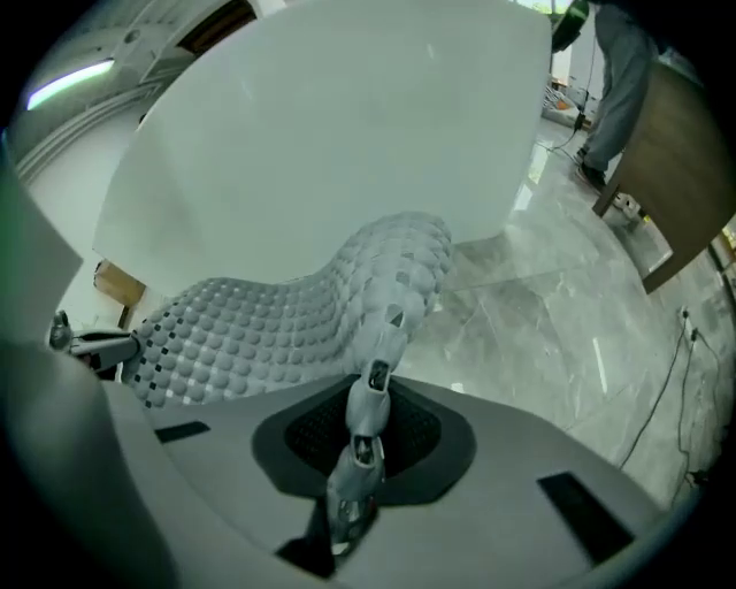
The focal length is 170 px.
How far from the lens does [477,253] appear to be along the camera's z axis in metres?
0.50

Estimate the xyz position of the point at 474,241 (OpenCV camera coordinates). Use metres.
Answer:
(0.355, -0.162, 0.528)

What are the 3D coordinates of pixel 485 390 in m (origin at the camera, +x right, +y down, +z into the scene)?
(0.280, 0.247, 0.338)

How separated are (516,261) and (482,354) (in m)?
0.34

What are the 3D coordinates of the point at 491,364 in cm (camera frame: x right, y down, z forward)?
(30.3, 18.9, 36.1)

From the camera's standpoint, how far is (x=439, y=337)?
41.1 cm

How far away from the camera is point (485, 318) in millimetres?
410

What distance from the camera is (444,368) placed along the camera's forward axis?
37.8 cm

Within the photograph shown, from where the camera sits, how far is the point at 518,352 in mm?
356

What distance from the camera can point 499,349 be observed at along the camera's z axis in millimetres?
371

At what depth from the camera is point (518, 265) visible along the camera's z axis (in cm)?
46.1

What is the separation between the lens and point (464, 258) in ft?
1.64

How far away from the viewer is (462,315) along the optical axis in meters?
0.42
